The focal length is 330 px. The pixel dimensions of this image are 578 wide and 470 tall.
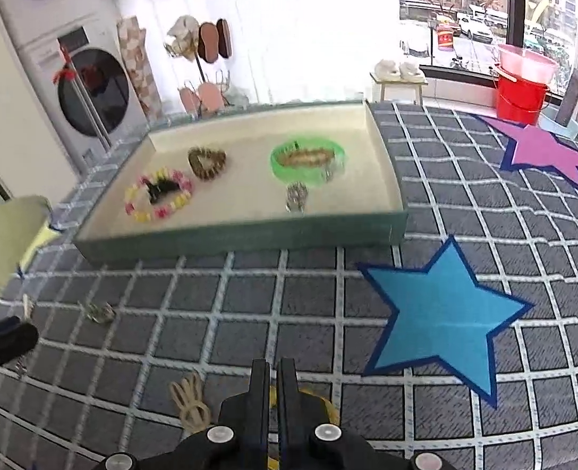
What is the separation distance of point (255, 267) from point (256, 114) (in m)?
0.22

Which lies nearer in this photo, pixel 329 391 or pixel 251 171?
pixel 329 391

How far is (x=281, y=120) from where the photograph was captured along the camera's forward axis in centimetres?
38.4

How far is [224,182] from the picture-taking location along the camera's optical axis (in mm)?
327

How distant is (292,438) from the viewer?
72 mm

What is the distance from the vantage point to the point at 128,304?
23.6cm

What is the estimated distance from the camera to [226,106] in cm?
187.8

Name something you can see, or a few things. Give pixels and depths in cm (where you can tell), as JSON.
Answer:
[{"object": "red bucket", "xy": [520, 98], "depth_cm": 131.0}, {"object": "small stool", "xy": [401, 82], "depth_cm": 145.9}, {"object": "pink star", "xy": [544, 148]}, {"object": "blue star", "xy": [443, 318], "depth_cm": 19.4}]

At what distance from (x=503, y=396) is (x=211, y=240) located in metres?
0.23

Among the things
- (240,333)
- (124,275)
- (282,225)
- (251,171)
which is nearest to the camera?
(240,333)

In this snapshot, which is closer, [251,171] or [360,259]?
[360,259]

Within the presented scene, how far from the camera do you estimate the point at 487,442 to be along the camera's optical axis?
131 millimetres

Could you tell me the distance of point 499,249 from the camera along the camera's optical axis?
227 millimetres

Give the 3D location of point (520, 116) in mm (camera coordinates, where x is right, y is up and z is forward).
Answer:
(1258, 702, 1373)

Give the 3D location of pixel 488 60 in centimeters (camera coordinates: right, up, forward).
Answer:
(119.3, 109.9, 149.5)

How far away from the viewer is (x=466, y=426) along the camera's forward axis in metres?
0.14

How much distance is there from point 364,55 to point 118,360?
6.007ft

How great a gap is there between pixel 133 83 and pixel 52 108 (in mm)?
607
